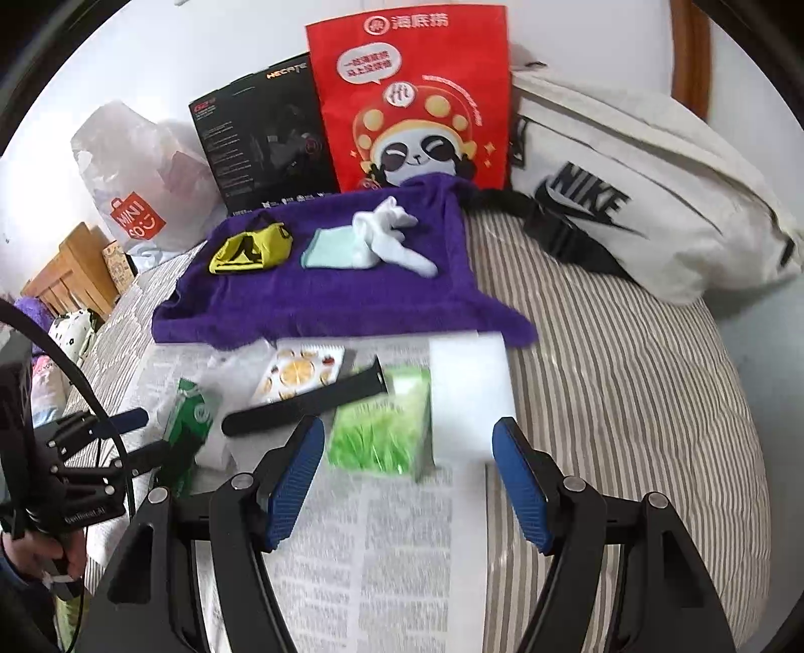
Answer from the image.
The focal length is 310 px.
camera frame is x right, y down, z forward. where is the fruit-print card, in centimeters?

(-8.3, 2.5, 22.6)

The camera defines the axes x right, y down, z forward. What's the position of the green tissue pack relative to it in centimeters?

(-1.2, 5.2, 17.9)

